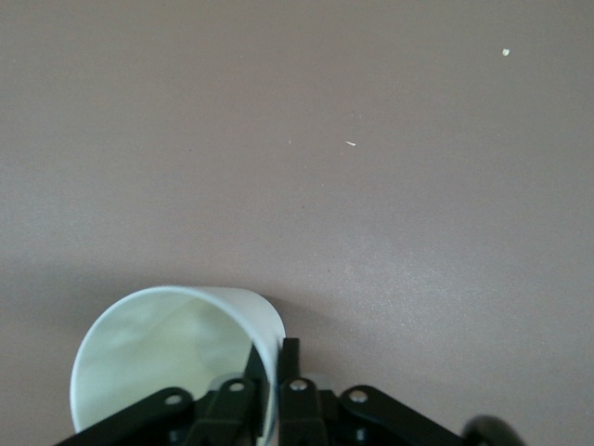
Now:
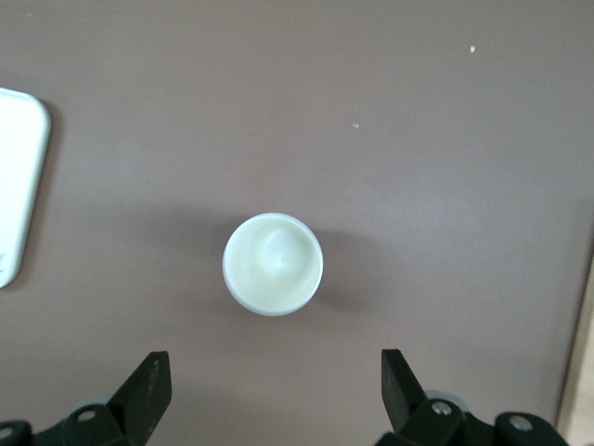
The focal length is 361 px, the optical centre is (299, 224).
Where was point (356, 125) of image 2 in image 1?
[352, 143]
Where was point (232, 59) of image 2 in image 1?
[170, 46]
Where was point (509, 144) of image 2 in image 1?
[571, 176]
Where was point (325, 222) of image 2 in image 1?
[305, 290]
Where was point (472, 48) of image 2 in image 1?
[506, 51]
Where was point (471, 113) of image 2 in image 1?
[514, 133]
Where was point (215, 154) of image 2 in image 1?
[131, 179]
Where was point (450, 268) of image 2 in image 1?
[509, 366]
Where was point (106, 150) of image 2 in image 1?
out of view
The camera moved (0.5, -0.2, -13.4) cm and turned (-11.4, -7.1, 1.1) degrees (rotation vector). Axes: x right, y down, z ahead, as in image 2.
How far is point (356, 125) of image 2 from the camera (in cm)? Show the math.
In image 1: (352, 143)
Lens distortion: small
Corrected for the turn = (352, 143) rotated by (11.4, 7.1, -1.1) degrees = (402, 58)
Shift in y = 58 - 125 = -67 px
Pixels from centre = 58 - 224 = -166 px
Depth = (focal length · move down - pixels from centre · move ahead) / shift = (361 · (-0.2) - (-166) · (-13.4)) / (-67) = (-72.2 - 2224.4) / (-67) = -2296.6 / (-67) = 34.3 cm
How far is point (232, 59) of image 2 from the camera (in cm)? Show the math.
In image 1: (170, 46)
Lens distortion: small
Corrected for the turn = (170, 46) rotated by (11.4, 7.1, -1.1) degrees = (201, -42)
Shift in y = -42 - 59 = -101 px
Pixels from centre = -42 - 224 = -266 px
Depth = (focal length · move down - pixels from centre · move ahead) / shift = (361 · (-0.2) - (-266) · (-13.4)) / (-101) = (-72.2 - 3564.4) / (-101) = -3636.6 / (-101) = 36.0 cm
